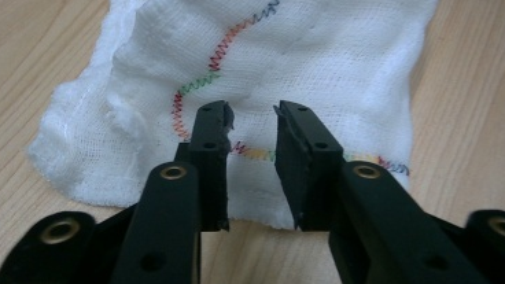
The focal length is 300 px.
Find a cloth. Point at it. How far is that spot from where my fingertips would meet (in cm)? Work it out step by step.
Where the fingertips would meet: pixel (258, 139), depth ≈ 11.2 cm
Cloth: pixel (313, 55), depth ≈ 12.2 cm
Forward = object depth - fingertip depth = 12.2 - 11.2 = 1.0 cm
Right of the fingertips ≈ 2.3 cm
Down from the fingertips ≈ -3.4 cm
Distance = √(forward² + right² + down²) = √(1.0² + 2.3² + (-3.4)²) = 4.2 cm
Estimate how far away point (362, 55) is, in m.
0.123
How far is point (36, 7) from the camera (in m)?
0.166
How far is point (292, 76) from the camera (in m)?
0.115
